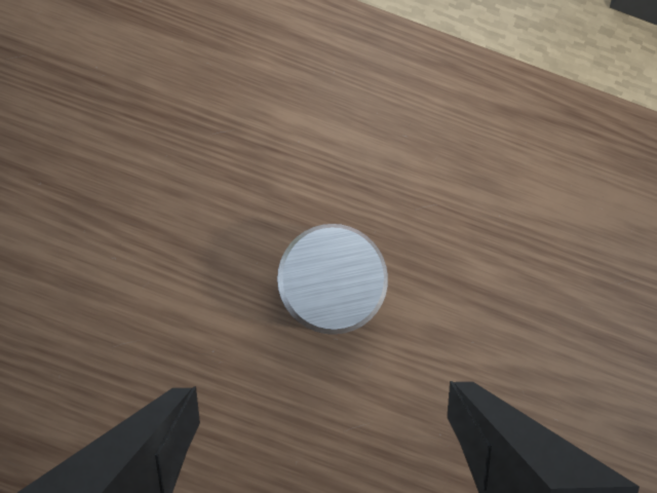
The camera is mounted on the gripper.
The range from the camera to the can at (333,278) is 269 mm.
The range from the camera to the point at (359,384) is 290 mm.
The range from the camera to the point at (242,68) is 333 mm.
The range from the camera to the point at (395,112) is 336 mm.
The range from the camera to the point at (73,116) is 313 mm.
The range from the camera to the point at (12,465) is 262 mm.
